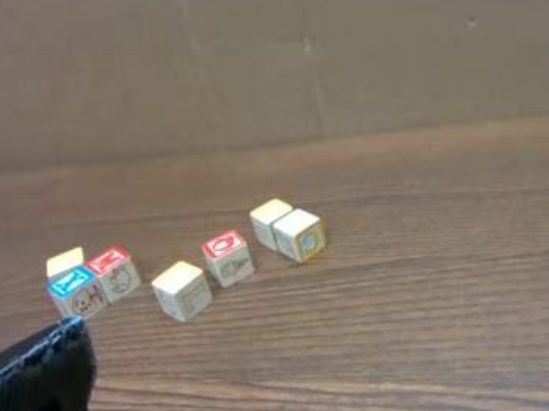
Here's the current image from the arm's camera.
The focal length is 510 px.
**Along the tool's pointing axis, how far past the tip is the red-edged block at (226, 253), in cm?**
27.4 centimeters.

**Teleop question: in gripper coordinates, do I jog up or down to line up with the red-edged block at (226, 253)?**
The gripper should go down.

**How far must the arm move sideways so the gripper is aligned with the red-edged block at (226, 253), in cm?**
9.1 centimeters to the left or so.

